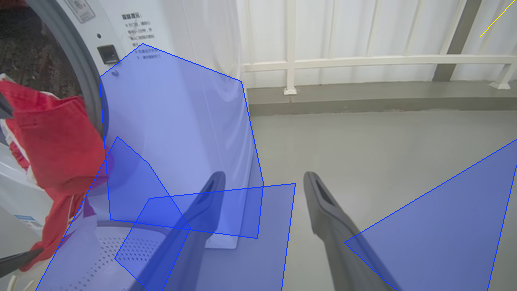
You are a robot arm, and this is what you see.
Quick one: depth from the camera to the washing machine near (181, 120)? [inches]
10.9 in
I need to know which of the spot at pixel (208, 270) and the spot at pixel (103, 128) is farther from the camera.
the spot at pixel (208, 270)
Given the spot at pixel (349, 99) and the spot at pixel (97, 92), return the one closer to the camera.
the spot at pixel (97, 92)
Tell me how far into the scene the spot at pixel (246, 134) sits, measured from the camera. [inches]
26.4 in
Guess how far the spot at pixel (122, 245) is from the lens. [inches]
18.9 in
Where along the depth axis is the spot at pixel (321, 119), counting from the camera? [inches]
40.8 in
